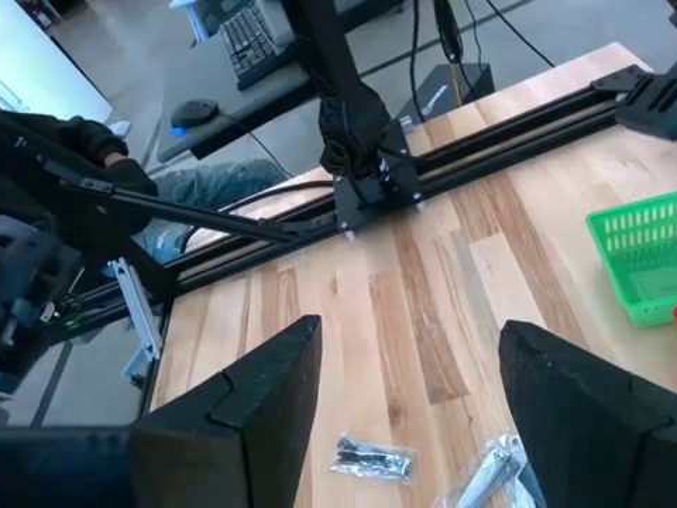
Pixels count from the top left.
Tell me the distance from the camera to point (62, 383). Answer: 2.09 m
depth from camera for point (339, 23) Answer: 0.47 m
Any idea how far point (52, 59) is from point (93, 374)? Answer: 2.86 m
distance point (392, 71) and point (456, 47) Answer: 1.28 m
Tell me the depth offset from point (456, 47) to point (392, 71). Answer: 1.22 m
Are the camera and point (563, 165) less than 0.91 m apart? (yes/no) Answer: Yes
